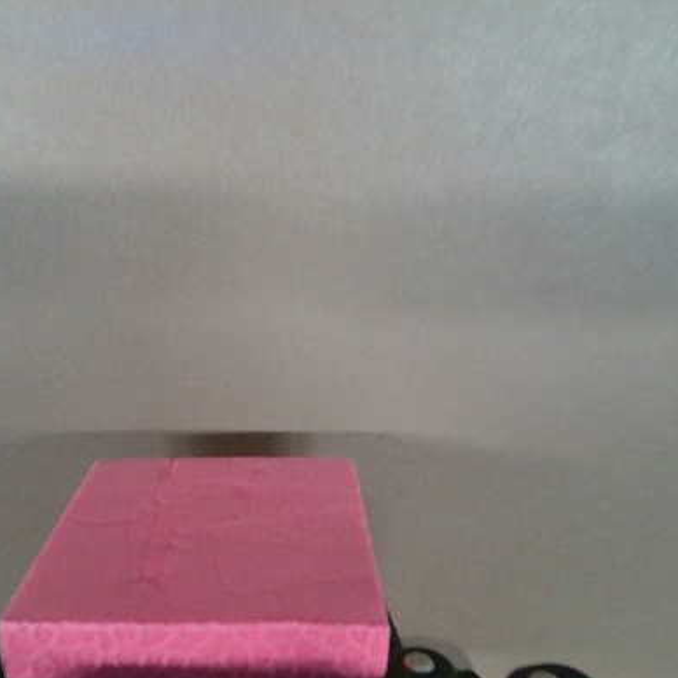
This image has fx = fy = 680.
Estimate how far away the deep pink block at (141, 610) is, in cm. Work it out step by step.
Actual size ~ 5.9 cm
Opposite edges: (7, 610), (385, 610)
Size in the image = 385 - 7 = 378 px
Depth = focal length * actual size / size in the image = 680 * 5.9 / 378 = 10.6 cm
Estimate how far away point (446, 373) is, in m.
0.179
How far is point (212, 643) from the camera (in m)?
0.102
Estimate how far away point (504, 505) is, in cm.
18.9
